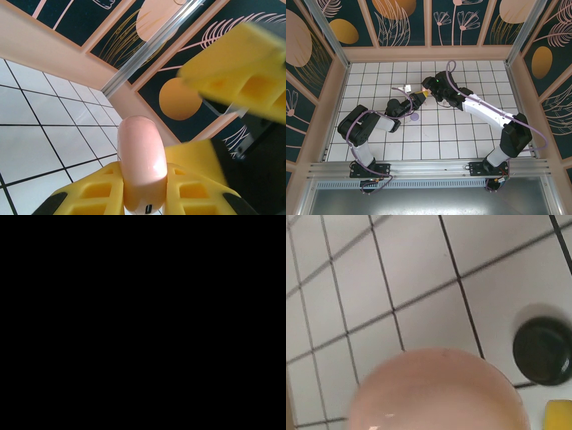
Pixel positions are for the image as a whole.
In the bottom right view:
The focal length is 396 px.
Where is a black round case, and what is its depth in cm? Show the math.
Position in the image: (547, 350)
Opposite edges: (547, 315), (547, 385)
Size in pixels = 385 − 315 = 70 px
Actual size ≈ 4.8 cm
Distance from the camera = focal length × actual size / size in pixels = 396 × 4.8 / 70 = 27.2 cm
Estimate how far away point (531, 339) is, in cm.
28.1
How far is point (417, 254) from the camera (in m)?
0.396
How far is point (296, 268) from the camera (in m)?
0.609
